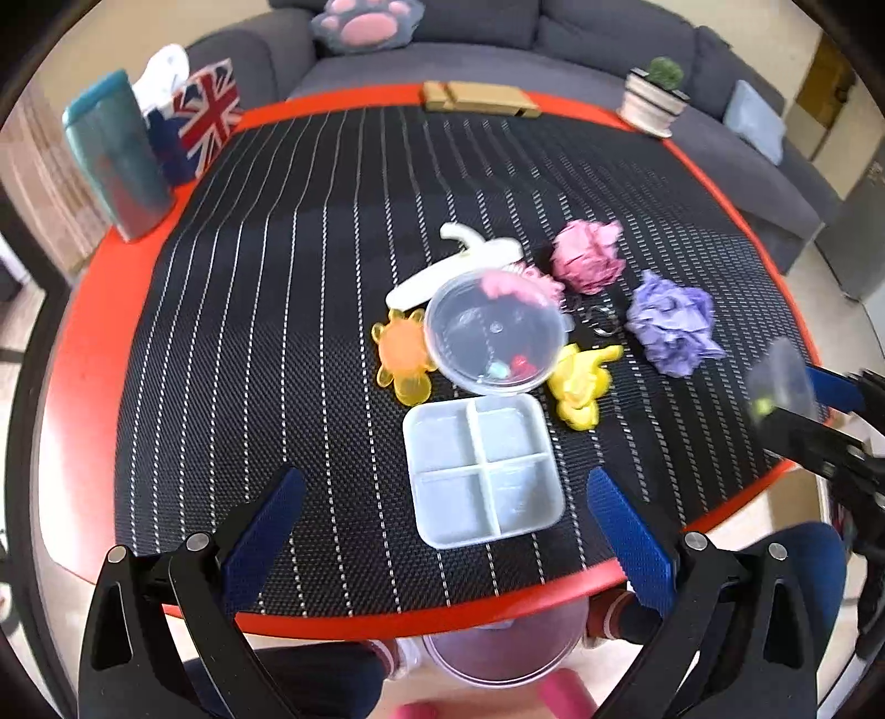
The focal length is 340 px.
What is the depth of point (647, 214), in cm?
23.1
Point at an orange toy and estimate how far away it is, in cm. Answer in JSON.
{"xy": [403, 363], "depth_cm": 14.5}
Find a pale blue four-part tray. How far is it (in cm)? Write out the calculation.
Location: (483, 470)
Opposite edges: (409, 481), (554, 459)
Apparent span = sqrt((554 - 409)**2 + (481 - 459)**2) = 147 px
Actual span ~ 5.8 cm
Depth = focal length * actual span / apparent span = 340 * 5.8 / 147 = 13.4 cm
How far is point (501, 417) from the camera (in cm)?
13.9
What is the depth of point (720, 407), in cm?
16.3
